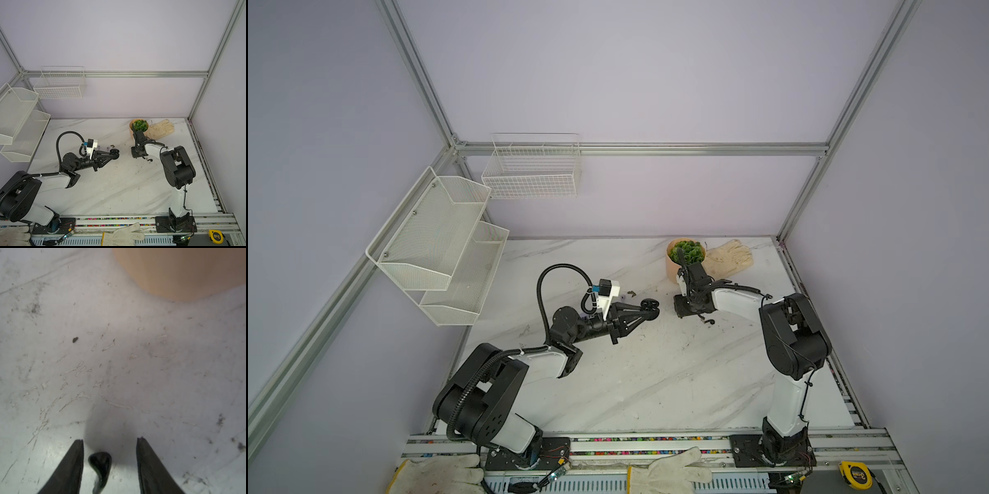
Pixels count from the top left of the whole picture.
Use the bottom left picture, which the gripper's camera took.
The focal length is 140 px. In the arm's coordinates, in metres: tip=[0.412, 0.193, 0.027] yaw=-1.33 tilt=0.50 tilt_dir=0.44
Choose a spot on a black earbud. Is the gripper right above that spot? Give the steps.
Black earbud: at (101, 461)
Spot straight below the gripper: (108, 439)
Gap right in the picture ≈ -0.004 m
Gap up in the picture ≈ -0.012 m
Picture right, in the arm's axes = (cos(yaw), sin(yaw)) = (cos(-1.33), sin(-1.33)) = (0.238, -0.971)
Picture up, in the arm's axes = (-sin(yaw), cos(yaw)) = (0.971, 0.238)
Move = gap right × picture right + gap up × picture up = -0.004 × (0.238, -0.971) + (-0.012) × (0.971, 0.238) = (-0.013, 0.001) m
Goal = tip + move = (0.412, 0.193) + (-0.013, 0.001) = (0.399, 0.194) m
Distance to move = √((-0.013)² + 0.001²) = 0.013 m
Lined up (within 0.02 m)? 0.013 < 0.02, so yes
